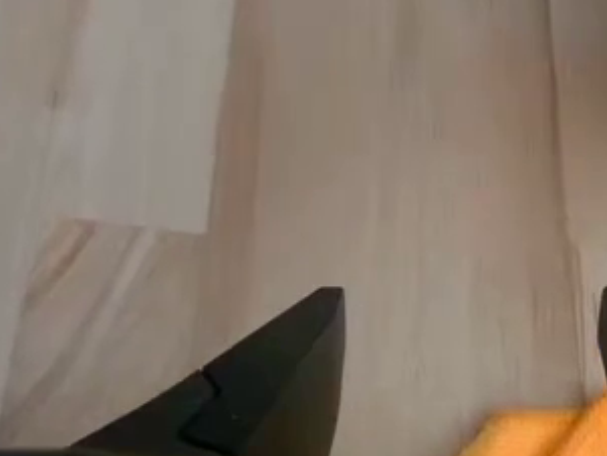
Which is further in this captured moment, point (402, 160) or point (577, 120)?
point (577, 120)

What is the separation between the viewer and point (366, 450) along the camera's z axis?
0.209 meters

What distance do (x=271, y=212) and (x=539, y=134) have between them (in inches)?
4.80

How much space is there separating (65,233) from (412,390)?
0.119 meters

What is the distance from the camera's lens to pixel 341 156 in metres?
0.238

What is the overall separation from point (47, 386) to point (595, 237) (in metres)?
0.204

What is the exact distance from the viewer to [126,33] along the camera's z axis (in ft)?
0.758

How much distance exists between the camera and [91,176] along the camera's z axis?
0.214 meters

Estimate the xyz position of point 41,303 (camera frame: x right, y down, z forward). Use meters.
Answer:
(-0.072, 0.021, 0.201)

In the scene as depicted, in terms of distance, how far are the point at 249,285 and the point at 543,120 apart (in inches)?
5.74

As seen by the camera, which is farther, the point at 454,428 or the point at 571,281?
the point at 571,281

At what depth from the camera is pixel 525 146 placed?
0.260 metres

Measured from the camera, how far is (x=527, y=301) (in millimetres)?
239

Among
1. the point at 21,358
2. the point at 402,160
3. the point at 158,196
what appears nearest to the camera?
the point at 21,358

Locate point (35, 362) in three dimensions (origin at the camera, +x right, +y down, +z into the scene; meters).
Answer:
(-0.072, 0.037, 0.196)

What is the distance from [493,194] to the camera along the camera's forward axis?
0.249 meters

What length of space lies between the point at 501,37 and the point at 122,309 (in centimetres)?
18.9

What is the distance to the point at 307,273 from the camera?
222 millimetres

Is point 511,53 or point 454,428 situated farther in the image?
point 511,53

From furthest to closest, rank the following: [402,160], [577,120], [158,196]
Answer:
1. [577,120]
2. [402,160]
3. [158,196]

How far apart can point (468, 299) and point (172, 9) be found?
0.149m

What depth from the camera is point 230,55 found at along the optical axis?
0.239 m

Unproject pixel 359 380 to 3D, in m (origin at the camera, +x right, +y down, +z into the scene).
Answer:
(0.019, 0.050, 0.215)
